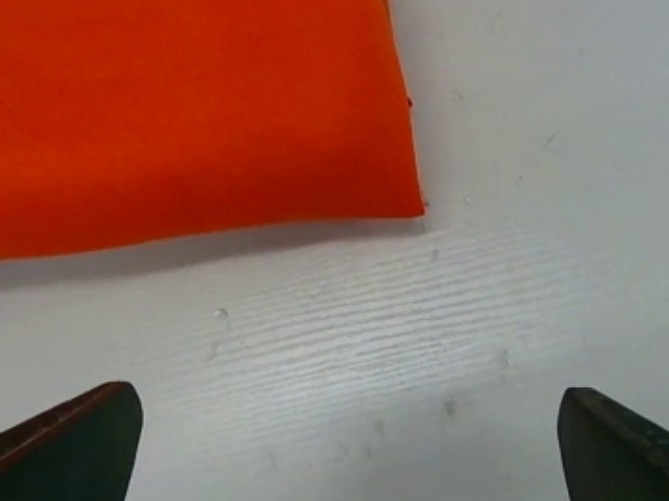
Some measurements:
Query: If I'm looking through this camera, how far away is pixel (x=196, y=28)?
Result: 254 mm
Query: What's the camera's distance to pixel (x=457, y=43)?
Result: 317 mm
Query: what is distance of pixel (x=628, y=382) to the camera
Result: 282 mm
